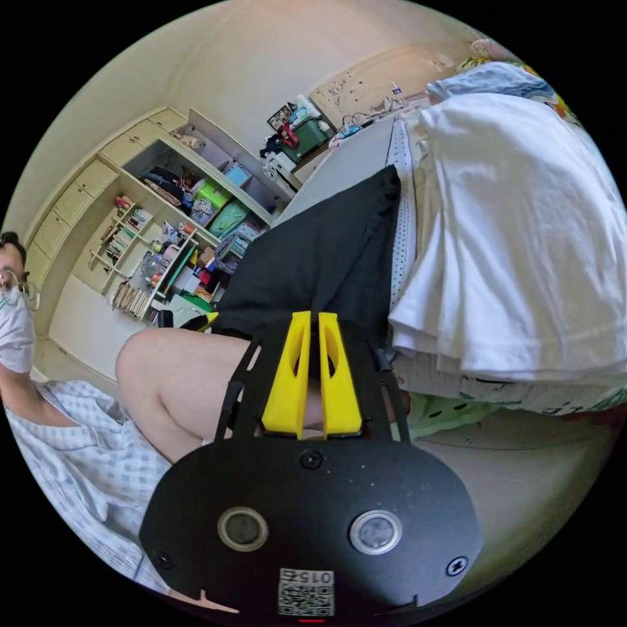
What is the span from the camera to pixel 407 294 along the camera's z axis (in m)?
0.157

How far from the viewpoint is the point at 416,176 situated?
276 millimetres

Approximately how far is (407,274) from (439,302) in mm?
69

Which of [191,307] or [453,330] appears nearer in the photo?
[453,330]

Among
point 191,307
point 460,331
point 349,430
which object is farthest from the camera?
point 191,307

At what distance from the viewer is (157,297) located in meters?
1.904

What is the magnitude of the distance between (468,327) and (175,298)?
2.740 m

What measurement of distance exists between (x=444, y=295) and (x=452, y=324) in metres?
0.026

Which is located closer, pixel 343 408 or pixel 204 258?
pixel 343 408

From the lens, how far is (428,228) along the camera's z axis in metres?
0.190

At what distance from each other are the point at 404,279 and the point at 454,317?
89mm

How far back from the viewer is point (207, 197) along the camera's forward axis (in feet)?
7.023

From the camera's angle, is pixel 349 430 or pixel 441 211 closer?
pixel 349 430

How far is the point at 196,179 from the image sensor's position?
213.7cm

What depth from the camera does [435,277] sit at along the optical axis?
0.474 ft

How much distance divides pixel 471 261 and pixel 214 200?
3.227 m

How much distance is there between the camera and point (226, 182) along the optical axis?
217.8 centimetres

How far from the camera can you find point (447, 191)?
14.2cm

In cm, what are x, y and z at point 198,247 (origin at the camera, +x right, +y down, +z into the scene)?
(-176.2, -110.4, 235.0)

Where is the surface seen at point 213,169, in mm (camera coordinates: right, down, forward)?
(-1543, -2291, 2001)

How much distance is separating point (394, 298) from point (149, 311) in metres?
2.870

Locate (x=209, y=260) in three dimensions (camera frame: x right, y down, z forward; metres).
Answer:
(-1.540, -0.861, 2.354)

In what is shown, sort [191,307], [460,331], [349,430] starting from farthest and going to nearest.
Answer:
[191,307], [460,331], [349,430]
